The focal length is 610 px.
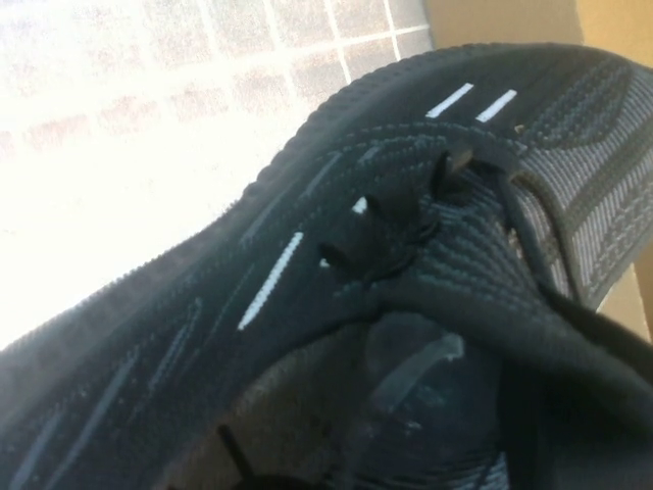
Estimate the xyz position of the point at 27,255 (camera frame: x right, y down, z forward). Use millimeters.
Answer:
(-155, 2, 331)

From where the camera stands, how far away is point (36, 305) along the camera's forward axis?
332 millimetres

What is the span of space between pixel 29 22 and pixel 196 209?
0.435ft

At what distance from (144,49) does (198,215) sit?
99 mm

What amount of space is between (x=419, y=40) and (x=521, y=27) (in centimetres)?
9.5

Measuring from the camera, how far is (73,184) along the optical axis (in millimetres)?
340

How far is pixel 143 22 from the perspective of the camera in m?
0.354

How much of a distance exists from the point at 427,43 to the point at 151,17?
7.07 inches

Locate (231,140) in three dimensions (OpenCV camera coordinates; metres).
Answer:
(-0.052, -0.068, 0.370)

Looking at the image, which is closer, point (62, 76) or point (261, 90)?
point (62, 76)

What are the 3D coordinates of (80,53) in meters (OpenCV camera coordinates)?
(-0.131, -0.110, 0.342)

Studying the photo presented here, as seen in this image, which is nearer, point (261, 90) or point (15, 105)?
point (15, 105)

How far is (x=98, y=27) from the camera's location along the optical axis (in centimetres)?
34.5

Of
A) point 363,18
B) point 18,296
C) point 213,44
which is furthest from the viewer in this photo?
point 363,18

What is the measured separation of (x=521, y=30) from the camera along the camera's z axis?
33.1cm

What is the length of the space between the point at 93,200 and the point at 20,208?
3.6cm

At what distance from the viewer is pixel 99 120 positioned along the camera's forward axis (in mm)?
344

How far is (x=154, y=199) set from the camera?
354 millimetres

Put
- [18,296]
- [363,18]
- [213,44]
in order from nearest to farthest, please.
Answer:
[18,296]
[213,44]
[363,18]

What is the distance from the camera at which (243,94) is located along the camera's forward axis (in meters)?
0.373

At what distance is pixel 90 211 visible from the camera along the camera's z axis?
34.2 centimetres

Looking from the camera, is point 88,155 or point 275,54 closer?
point 88,155

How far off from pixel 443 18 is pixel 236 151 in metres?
0.158
